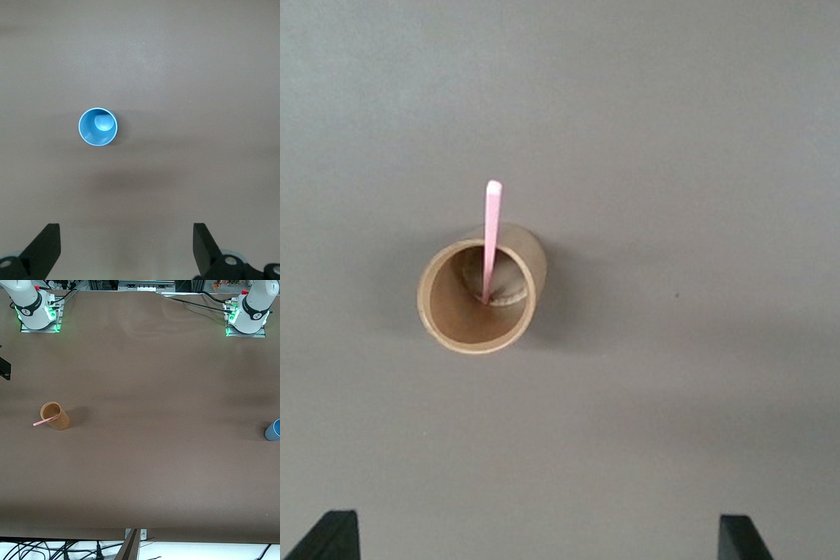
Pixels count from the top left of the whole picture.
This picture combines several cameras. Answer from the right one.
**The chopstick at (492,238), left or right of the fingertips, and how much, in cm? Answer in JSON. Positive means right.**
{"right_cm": -5.0}

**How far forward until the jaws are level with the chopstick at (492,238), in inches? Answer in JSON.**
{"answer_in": 10.4}

